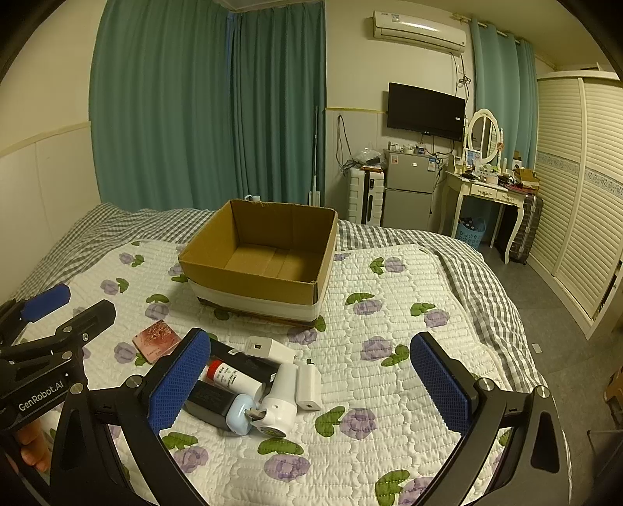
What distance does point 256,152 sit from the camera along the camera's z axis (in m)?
2.181

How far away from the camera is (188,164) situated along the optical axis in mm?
1523

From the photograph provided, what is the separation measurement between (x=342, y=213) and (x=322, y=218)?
1938mm

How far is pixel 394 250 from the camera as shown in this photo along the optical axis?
49.3 centimetres

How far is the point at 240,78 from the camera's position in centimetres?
177.1

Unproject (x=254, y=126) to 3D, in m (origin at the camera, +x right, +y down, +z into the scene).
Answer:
(-0.560, -1.320, 2.046)

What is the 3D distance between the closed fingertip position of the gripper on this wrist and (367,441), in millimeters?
189

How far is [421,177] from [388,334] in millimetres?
1710

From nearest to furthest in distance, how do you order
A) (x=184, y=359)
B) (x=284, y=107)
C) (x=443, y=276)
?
1. (x=184, y=359)
2. (x=443, y=276)
3. (x=284, y=107)

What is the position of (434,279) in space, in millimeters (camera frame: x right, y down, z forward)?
(235, 36, 416)

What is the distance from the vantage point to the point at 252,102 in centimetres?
192.2

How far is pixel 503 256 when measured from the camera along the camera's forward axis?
177.4 centimetres

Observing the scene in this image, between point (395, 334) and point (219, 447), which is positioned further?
point (395, 334)

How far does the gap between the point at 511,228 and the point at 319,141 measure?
1988 mm

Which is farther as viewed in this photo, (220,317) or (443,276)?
(443,276)

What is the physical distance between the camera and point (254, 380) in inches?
10.69

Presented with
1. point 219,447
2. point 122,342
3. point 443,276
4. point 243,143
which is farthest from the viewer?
point 243,143

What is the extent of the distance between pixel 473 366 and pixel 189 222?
2.443 feet

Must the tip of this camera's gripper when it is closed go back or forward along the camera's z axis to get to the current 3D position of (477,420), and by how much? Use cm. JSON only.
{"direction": "back", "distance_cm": 8.3}

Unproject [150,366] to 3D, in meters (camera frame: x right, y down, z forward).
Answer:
(-0.245, 0.160, 0.277)

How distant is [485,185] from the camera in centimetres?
146.3

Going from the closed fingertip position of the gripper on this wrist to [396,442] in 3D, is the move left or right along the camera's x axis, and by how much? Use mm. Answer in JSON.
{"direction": "right", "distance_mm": 92}

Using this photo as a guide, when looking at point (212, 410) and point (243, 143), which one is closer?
point (212, 410)

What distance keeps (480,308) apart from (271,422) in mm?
372

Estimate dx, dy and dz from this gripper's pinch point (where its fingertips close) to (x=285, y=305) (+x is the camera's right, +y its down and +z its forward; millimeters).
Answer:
(-37, 26, 201)

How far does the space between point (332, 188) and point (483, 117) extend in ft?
5.455

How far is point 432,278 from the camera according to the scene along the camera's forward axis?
0.420 meters
